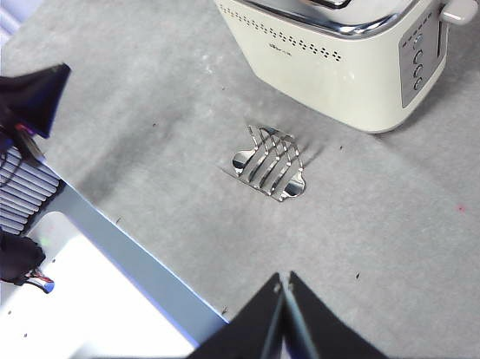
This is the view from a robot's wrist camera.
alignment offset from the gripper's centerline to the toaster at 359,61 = right 68 millimetres, then up 67 millimetres
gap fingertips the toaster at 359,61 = 291 millimetres
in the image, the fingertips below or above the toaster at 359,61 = below
